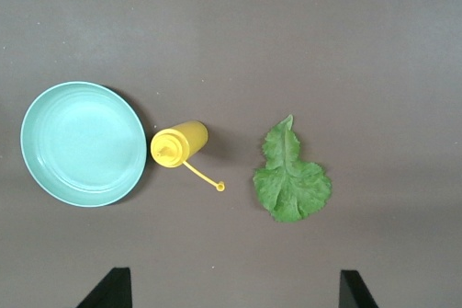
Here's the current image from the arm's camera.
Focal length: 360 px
Scanning the image like a line of Arabic text, which would you come to first, the yellow squeeze bottle at (x=180, y=144) or the green lettuce leaf at (x=290, y=176)?
A) the yellow squeeze bottle
B) the green lettuce leaf
B
Suppose the robot is aiming for the yellow squeeze bottle at (x=180, y=144) but is positioned above the green lettuce leaf at (x=290, y=176) by mistake. To fix this, should it move left or right?
A) right
B) left
B
